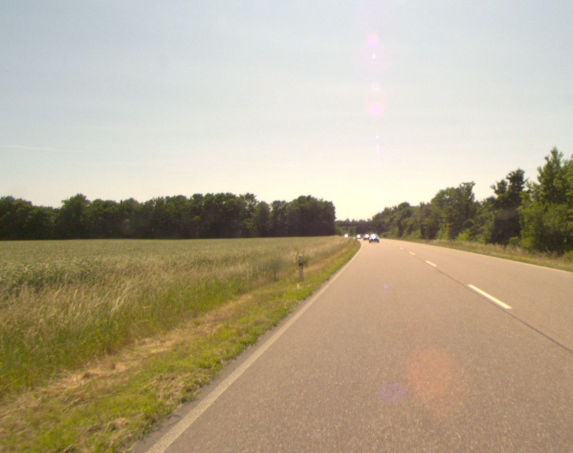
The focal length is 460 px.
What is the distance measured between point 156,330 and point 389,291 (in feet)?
20.6

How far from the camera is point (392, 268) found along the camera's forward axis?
21.0 metres

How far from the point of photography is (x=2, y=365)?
6423 millimetres

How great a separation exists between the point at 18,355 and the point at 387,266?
1639 centimetres

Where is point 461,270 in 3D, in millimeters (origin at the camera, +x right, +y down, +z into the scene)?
(7426, 1840, 18193)

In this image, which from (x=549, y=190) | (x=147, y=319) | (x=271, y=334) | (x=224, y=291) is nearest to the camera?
(x=271, y=334)

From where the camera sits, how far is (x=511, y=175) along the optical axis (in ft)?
126

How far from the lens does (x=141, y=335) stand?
8768 mm

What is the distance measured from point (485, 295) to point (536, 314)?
2.98 m

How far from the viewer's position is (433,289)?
500 inches

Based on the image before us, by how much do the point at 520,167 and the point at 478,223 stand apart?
1271 cm

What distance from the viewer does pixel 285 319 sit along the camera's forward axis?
928cm

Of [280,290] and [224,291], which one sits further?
[280,290]

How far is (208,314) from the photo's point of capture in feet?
37.4

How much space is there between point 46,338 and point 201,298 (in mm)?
4037

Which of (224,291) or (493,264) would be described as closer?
(224,291)

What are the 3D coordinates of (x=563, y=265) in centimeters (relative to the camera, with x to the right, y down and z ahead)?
(1144, 162, 1701)

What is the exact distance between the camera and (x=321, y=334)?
25.5ft

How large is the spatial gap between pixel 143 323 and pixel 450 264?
53.9 ft

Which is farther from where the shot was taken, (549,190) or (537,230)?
(549,190)

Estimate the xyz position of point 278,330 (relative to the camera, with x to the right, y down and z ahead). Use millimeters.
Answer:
(-36, 1820, 8237)

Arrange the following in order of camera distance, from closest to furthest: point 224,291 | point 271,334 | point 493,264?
1. point 271,334
2. point 224,291
3. point 493,264

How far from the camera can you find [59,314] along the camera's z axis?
874 centimetres
